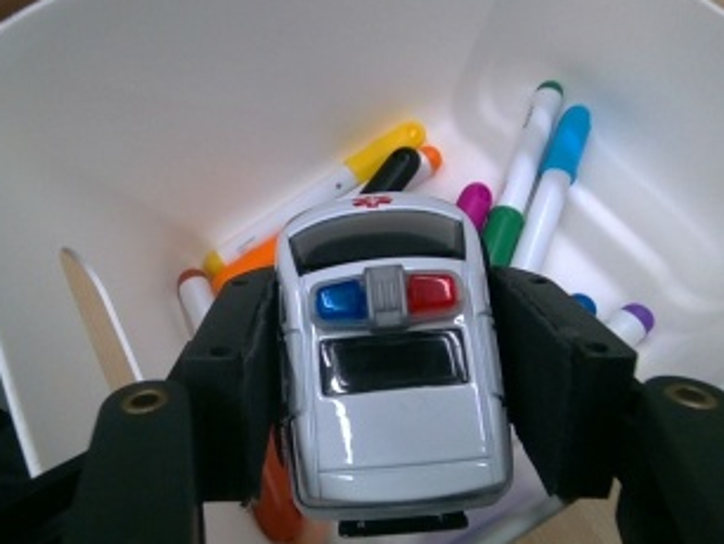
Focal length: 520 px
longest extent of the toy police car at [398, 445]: 0.06 metres
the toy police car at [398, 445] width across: 0.03 metres
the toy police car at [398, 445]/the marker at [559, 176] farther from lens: the marker
